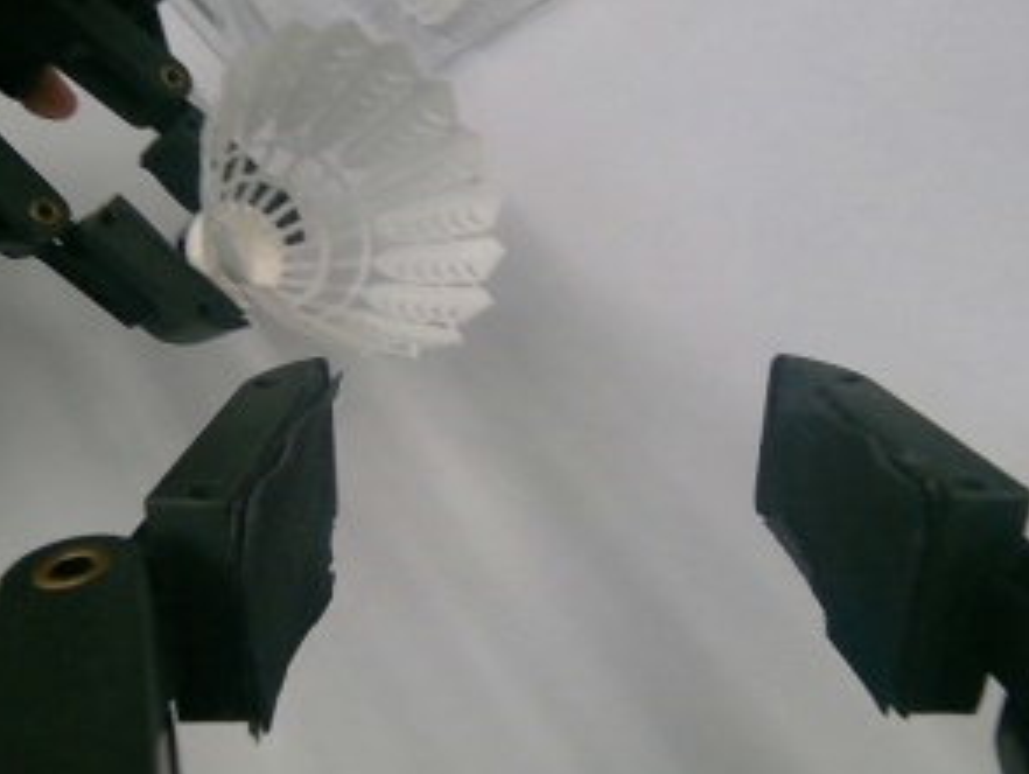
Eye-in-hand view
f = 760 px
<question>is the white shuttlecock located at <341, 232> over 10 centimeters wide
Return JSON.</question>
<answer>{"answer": false}</answer>
